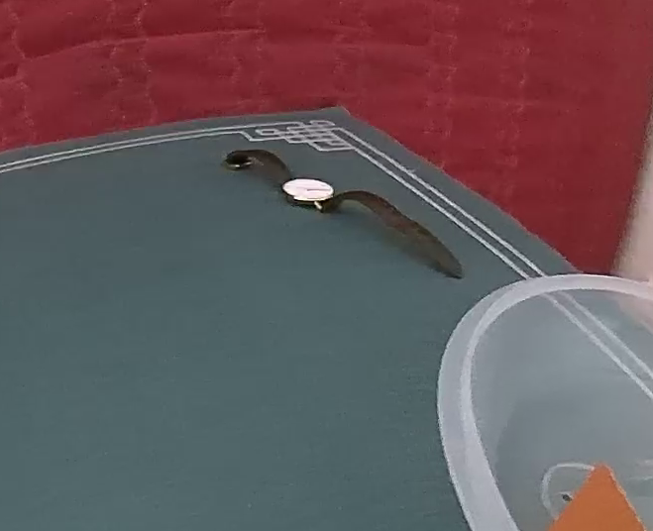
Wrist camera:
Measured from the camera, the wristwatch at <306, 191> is 374 mm away.
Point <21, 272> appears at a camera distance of 286 mm.
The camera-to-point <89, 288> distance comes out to 276 mm.
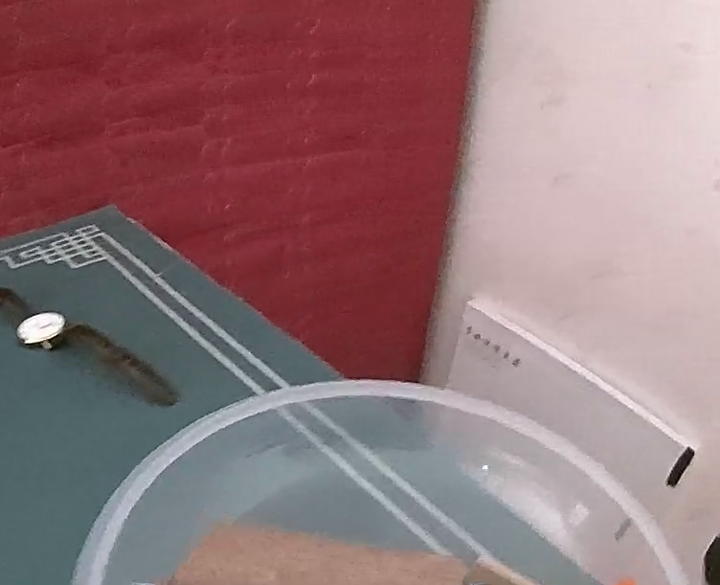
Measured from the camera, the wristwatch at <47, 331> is 316 mm away.
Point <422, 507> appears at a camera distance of 247 mm.
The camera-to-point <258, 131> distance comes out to 591 mm.
